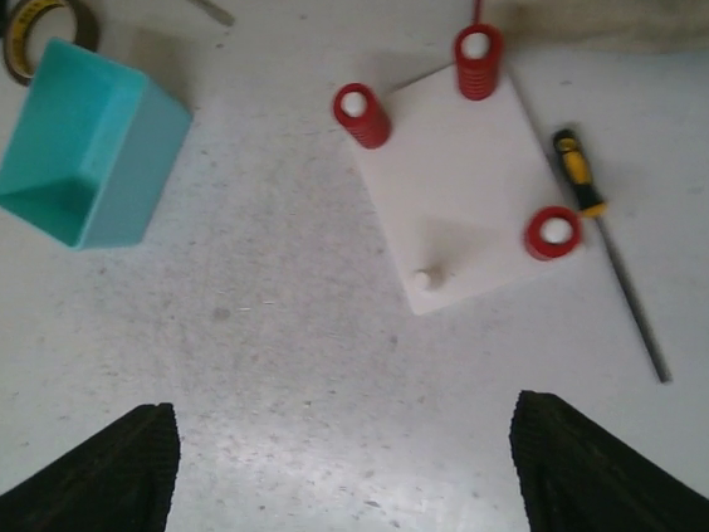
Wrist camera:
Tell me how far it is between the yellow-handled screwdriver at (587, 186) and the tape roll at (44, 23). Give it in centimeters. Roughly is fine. 52
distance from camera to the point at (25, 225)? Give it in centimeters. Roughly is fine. 45
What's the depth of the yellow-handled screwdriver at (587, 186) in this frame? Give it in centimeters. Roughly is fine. 32
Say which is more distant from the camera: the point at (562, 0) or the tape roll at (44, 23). tape roll at (44, 23)
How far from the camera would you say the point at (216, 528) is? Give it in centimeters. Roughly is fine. 39
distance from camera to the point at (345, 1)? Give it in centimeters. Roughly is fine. 38
